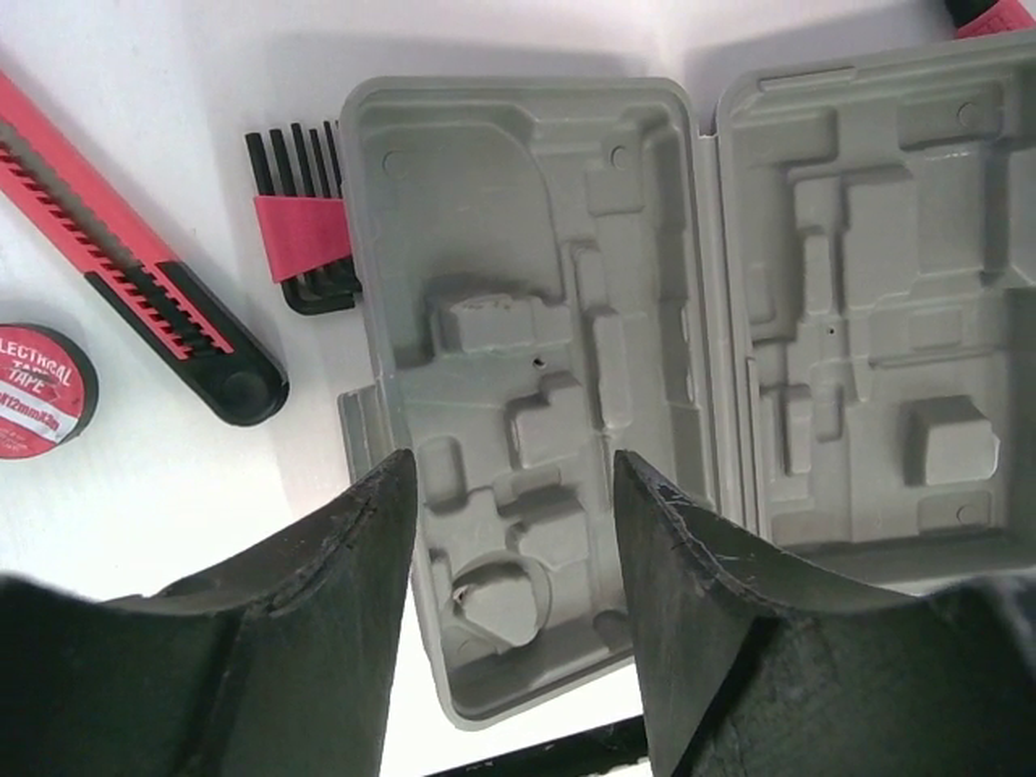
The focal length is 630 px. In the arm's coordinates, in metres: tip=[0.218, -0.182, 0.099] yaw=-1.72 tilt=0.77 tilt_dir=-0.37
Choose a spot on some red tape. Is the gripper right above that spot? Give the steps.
Red tape: pixel (38, 389)
Spot straight below the gripper: (479, 424)
Gap right in the picture ≈ -0.137 m
Gap up in the picture ≈ 0.014 m
Picture right, in the arm's axes = (cos(yaw), sin(yaw)) = (cos(-1.72), sin(-1.72)) = (-0.149, -0.989)
Picture up, in the arm's axes = (-sin(yaw), cos(yaw)) = (0.989, -0.149)
Move = gap right × picture right + gap up × picture up = -0.137 × (-0.149, -0.989) + 0.014 × (0.989, -0.149) = (0.034, 0.133) m
Target = tip + move = (0.218, -0.182) + (0.034, 0.133) = (0.252, -0.049) m
Length of the move = √(0.034² + 0.133²) = 0.137 m
Lined up (within 0.02 m)? 0.137 ≥ 0.02, so no
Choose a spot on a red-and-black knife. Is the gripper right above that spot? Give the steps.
Red-and-black knife: pixel (131, 259)
Spot straight below the gripper: (479, 424)
Gap right in the picture ≈ -0.105 m
Gap up in the picture ≈ 0.054 m
Picture right, in the arm's axes = (cos(yaw), sin(yaw)) = (cos(-1.72), sin(-1.72)) = (-0.149, -0.989)
Picture up, in the arm's axes = (-sin(yaw), cos(yaw)) = (0.989, -0.149)
Move = gap right × picture right + gap up × picture up = -0.105 × (-0.149, -0.989) + 0.054 × (0.989, -0.149) = (0.069, 0.096) m
Target = tip + move = (0.218, -0.182) + (0.069, 0.096) = (0.287, -0.086) m
Length of the move = √(0.069² + 0.096²) = 0.118 m
Lined up (within 0.02 m)? 0.118 ≥ 0.02, so no
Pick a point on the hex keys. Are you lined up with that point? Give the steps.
Hex keys: pixel (300, 220)
Spot straight below the gripper: (479, 424)
Gap right in the picture ≈ -0.055 m
Gap up in the picture ≈ 0.068 m
Picture right, in the arm's axes = (cos(yaw), sin(yaw)) = (cos(-1.72), sin(-1.72)) = (-0.149, -0.989)
Picture up, in the arm's axes = (-sin(yaw), cos(yaw)) = (0.989, -0.149)
Move = gap right × picture right + gap up × picture up = -0.055 × (-0.149, -0.989) + 0.068 × (0.989, -0.149) = (0.075, 0.044) m
Target = tip + move = (0.218, -0.182) + (0.075, 0.044) = (0.293, -0.138) m
Length of the move = √(0.075² + 0.044²) = 0.087 m
Lined up (within 0.02 m)? 0.087 ≥ 0.02, so no
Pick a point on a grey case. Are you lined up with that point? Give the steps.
Grey case: pixel (488, 195)
Spot straight below the gripper: (479, 424)
Gap right in the picture ≈ 0.006 m
Gap up in the picture ≈ 0.075 m
Picture right, in the arm's axes = (cos(yaw), sin(yaw)) = (cos(-1.72), sin(-1.72)) = (-0.149, -0.989)
Picture up, in the arm's axes = (-sin(yaw), cos(yaw)) = (0.989, -0.149)
Move = gap right × picture right + gap up × picture up = 0.006 × (-0.149, -0.989) + 0.075 × (0.989, -0.149) = (0.073, -0.017) m
Target = tip + move = (0.218, -0.182) + (0.073, -0.017) = (0.291, -0.199) m
Length of the move = √(0.073² + (-0.017)²) = 0.075 m
Lined up (within 0.02 m)? 0.075 ≥ 0.02, so no
